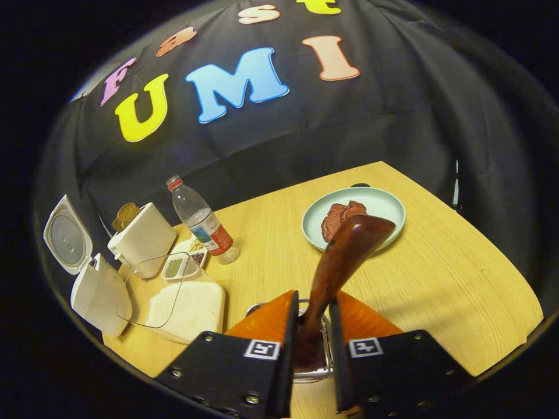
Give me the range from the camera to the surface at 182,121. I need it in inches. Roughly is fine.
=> Roughly 23 in.
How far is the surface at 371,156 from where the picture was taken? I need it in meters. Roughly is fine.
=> Approximately 0.64 m.
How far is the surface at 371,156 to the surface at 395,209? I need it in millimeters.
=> My estimate is 442 mm.
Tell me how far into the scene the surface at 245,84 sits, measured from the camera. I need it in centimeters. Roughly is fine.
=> Maybe 52 cm.
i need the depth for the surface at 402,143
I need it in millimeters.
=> Around 575 mm.
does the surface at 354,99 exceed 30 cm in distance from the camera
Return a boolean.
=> True
